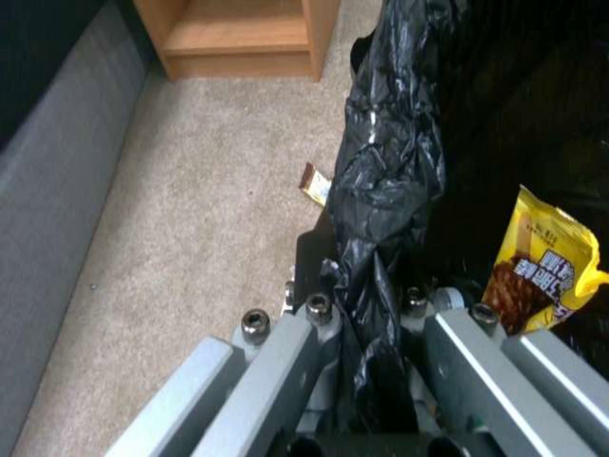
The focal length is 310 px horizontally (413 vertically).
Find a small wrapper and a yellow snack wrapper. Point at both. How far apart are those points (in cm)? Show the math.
Small wrapper: pixel (315, 185), depth ≈ 54.0 cm
Yellow snack wrapper: pixel (546, 266), depth ≈ 23.1 cm
Offset in the image plane ≈ 18.0 cm
Depth offset = 54.0 − 23.1 = 30.9 cm
Distance = √(offset in the image plane² + depth offset²) = √(18.0² + 30.9²) = 35.8 cm
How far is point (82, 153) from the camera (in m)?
0.576
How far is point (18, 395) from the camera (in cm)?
45.9
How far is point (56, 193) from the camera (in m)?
0.514
